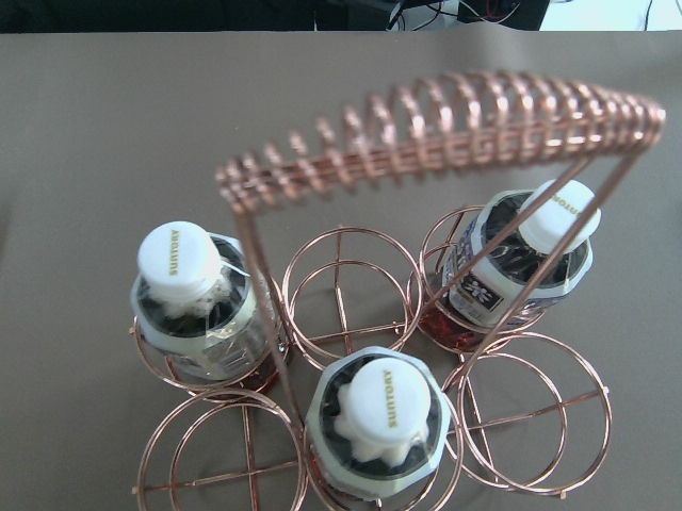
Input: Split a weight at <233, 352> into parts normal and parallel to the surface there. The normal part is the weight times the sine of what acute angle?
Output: 2°
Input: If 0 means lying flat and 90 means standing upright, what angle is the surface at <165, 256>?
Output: 1°
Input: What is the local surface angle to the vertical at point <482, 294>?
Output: 4°
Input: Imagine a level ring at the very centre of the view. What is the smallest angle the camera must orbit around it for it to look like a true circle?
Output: 23°
